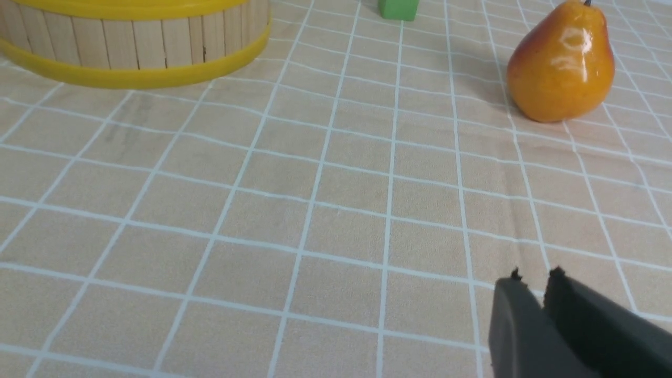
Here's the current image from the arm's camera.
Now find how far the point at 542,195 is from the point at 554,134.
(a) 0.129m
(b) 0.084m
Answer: b
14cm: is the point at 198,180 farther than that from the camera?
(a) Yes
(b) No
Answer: a
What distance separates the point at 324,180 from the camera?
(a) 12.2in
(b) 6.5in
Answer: a
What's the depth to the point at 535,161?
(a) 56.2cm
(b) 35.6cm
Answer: b
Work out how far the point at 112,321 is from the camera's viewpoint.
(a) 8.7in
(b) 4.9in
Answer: a
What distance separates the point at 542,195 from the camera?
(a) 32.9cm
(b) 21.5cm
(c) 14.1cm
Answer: a
